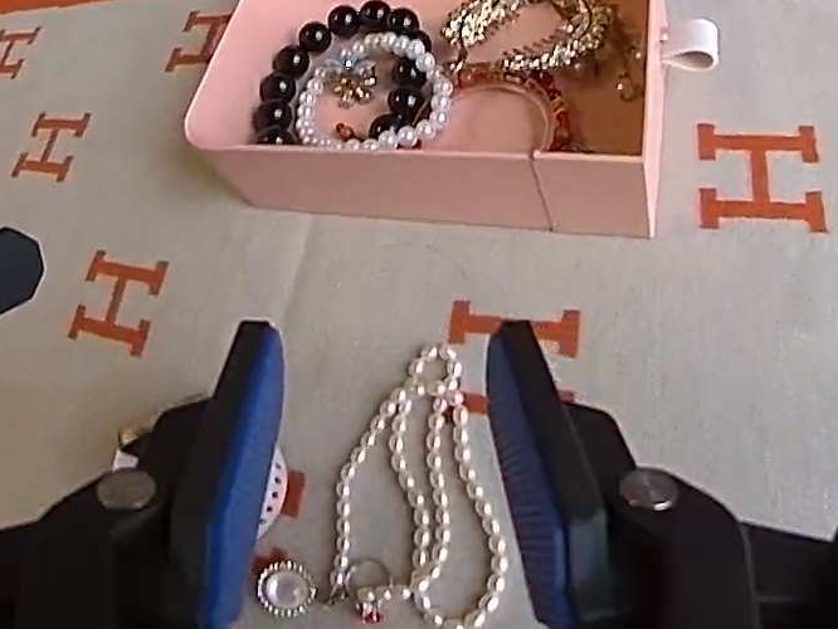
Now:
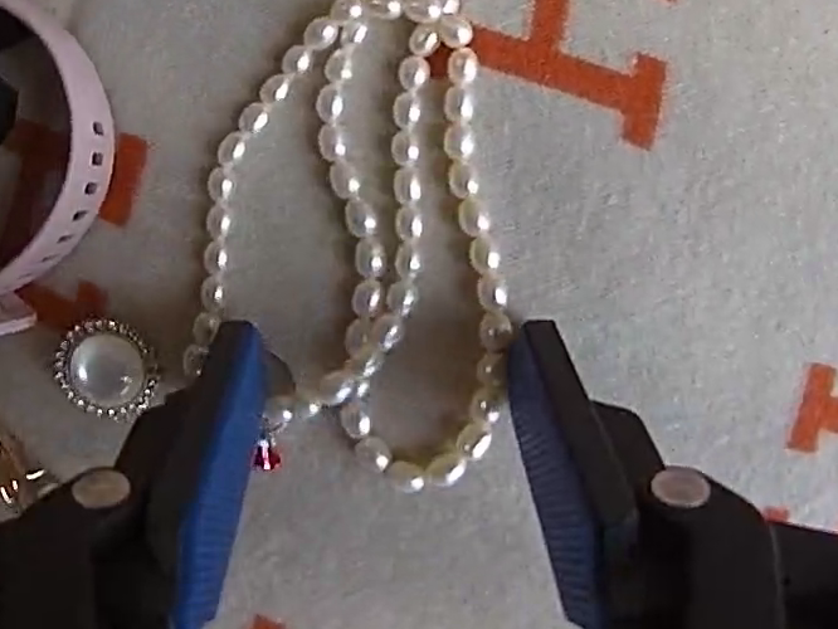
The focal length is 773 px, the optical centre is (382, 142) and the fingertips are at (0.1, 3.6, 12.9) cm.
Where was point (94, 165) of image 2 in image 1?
[276, 483]
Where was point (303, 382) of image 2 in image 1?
[393, 581]
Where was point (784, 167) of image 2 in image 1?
[655, 433]
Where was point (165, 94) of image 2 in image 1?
[312, 448]
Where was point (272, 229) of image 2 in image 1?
[371, 508]
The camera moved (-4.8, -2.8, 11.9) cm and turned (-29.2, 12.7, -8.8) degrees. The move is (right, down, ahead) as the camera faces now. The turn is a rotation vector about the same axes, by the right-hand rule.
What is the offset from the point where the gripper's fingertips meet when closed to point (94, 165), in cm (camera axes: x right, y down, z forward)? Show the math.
Match in image 1: (276, 483)
Lens distortion: too large to triangulate
Depth by eye ≈ 12.6 cm
Right of the camera ≈ -4.9 cm
Down from the camera ≈ 0.4 cm
Offset = (right, down, depth) - fingertips = (-4.9, 0.4, 12.6) - (0.1, 3.6, 12.9) = (-5.0, -3.2, -0.3) cm
Is that point where the fingertips would close? no
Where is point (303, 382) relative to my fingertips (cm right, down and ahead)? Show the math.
Match in image 1: (393, 581)
Lens distortion: too large to triangulate
Depth by eye ≈ 12.9 cm
Right of the camera ≈ -1.4 cm
Down from the camera ≈ 4.2 cm
Offset = (right, down, depth) - fingertips = (-1.4, 4.2, 12.9) - (0.1, 3.6, 12.9) = (-1.5, 0.6, 0.0) cm
Is that point where the fingertips would close? yes
